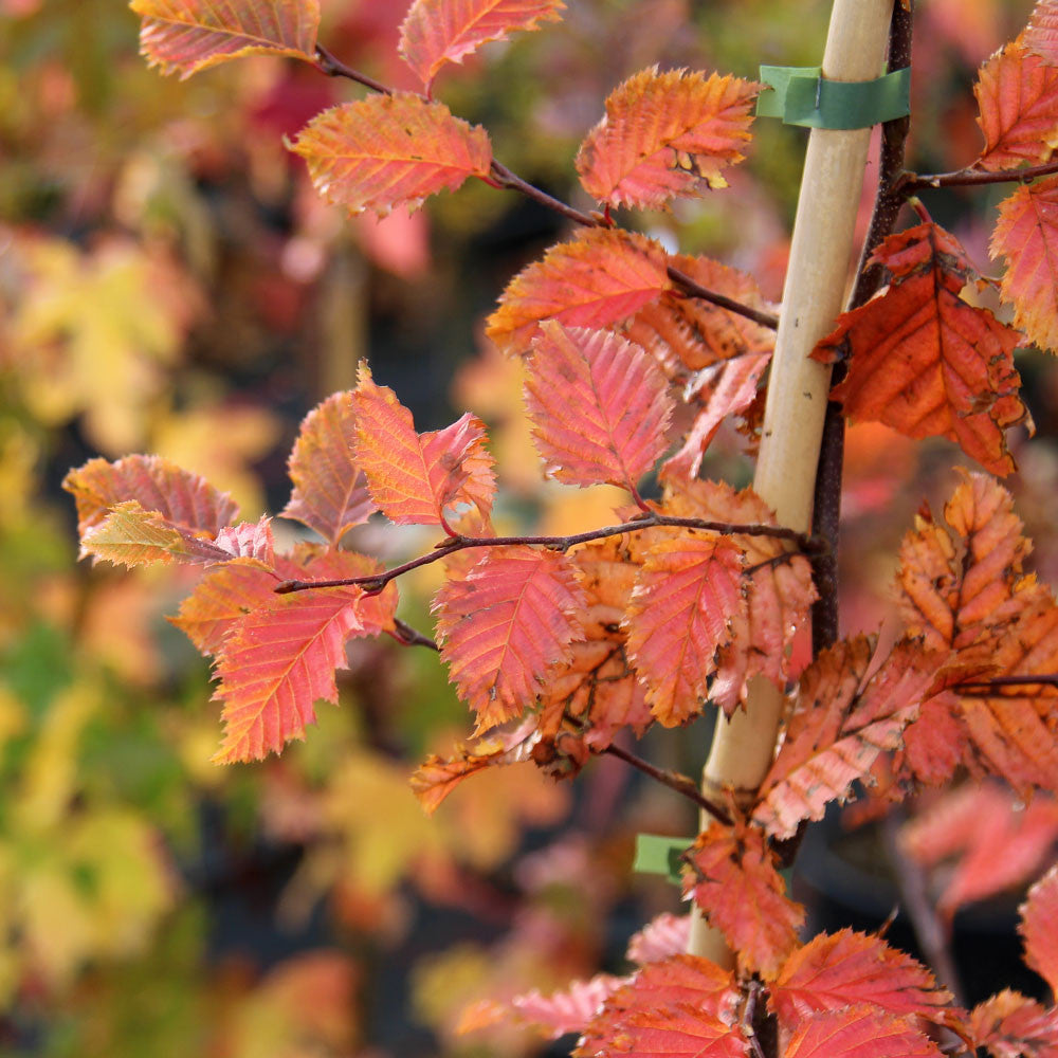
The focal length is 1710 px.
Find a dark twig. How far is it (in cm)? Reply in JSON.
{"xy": [554, 545], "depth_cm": 36.7}
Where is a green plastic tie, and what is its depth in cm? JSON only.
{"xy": [832, 98], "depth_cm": 38.7}
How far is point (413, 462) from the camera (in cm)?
36.3
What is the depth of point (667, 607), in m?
0.369
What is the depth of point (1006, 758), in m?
0.410
